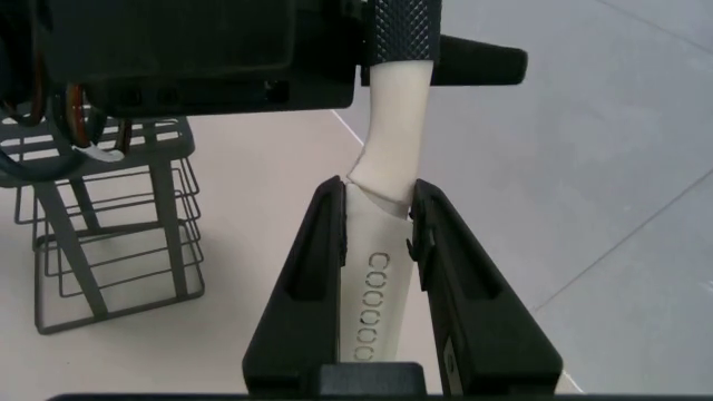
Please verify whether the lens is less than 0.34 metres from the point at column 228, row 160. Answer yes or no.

no

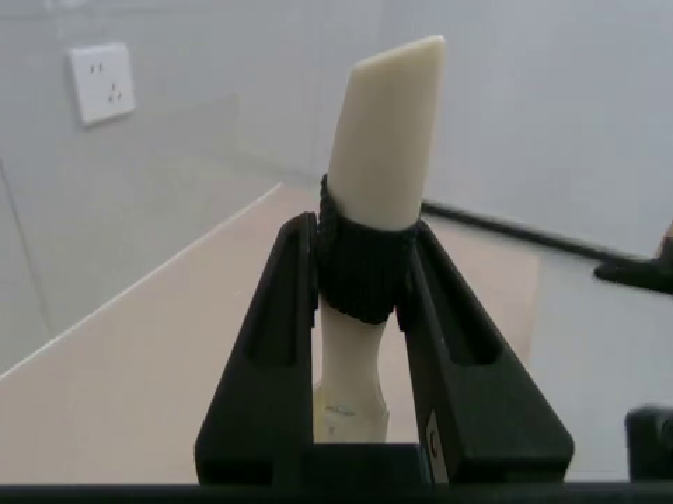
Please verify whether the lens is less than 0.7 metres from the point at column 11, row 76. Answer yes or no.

yes

